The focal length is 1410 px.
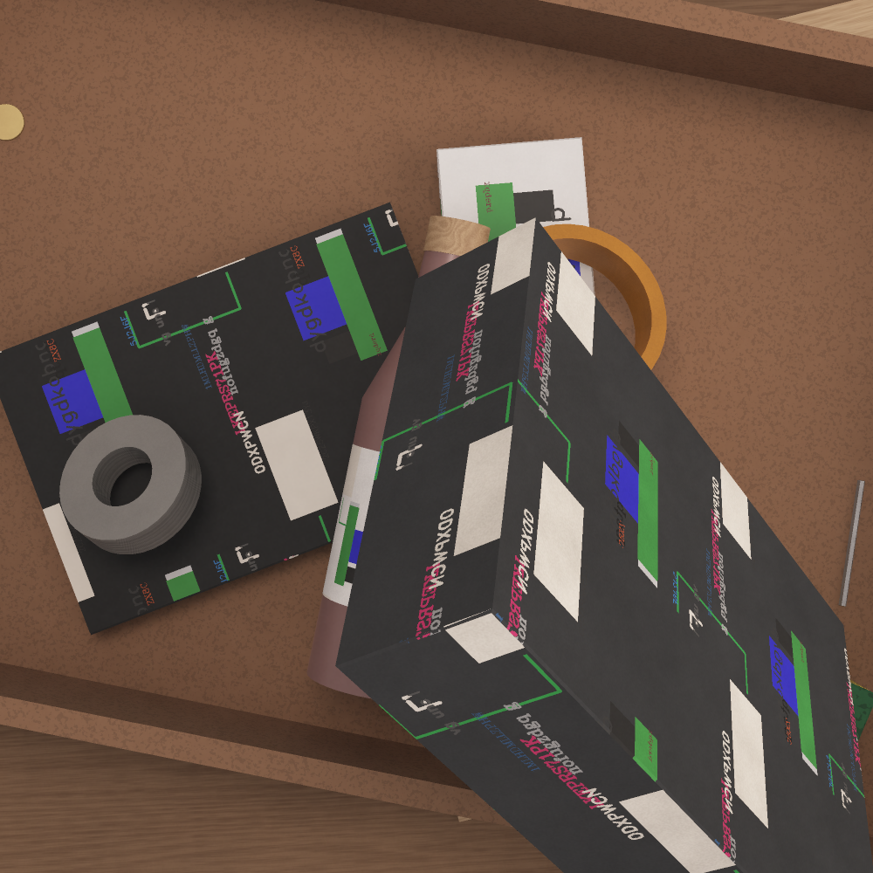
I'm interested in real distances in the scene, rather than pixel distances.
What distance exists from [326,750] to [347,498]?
12.5 cm

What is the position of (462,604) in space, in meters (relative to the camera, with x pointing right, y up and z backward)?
(0.007, -0.048, -0.406)

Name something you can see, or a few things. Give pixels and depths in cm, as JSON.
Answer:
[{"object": "book", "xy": [231, 394], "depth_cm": 72.5}]

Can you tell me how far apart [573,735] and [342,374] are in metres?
0.330

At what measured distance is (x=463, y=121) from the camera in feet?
2.437

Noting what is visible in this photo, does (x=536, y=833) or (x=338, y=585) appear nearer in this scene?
(x=536, y=833)

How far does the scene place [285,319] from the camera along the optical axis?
0.725 metres

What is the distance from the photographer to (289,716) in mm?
742

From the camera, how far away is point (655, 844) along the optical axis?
0.469 metres

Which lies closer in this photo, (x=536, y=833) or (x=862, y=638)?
(x=536, y=833)

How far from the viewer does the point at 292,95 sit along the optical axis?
2.437ft

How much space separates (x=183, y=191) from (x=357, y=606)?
37.1cm

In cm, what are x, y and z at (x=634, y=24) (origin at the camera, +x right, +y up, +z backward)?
(9.5, 19.8, -67.9)

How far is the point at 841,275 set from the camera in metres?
0.742

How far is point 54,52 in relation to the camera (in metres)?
0.743

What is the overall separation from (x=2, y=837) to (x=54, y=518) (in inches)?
6.88

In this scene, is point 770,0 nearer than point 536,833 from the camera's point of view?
No

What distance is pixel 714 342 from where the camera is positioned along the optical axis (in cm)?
74.2
